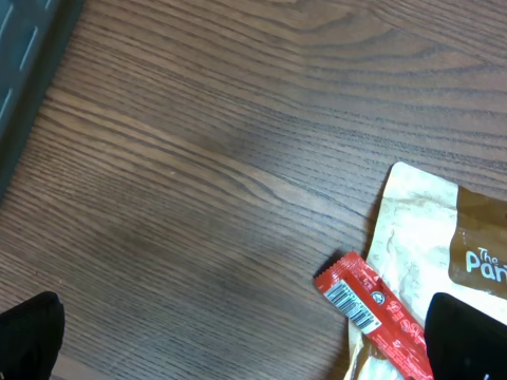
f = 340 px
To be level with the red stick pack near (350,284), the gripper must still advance 90 mm.
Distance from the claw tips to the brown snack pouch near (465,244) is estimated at 170 mm.
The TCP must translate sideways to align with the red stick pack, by 67 mm to the right.
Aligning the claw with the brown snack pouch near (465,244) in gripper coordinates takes 134 mm to the right and 44 mm down.
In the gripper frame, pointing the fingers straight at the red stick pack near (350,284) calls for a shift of 67 mm to the right and 69 mm down.
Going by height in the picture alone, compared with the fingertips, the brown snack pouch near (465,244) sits higher.
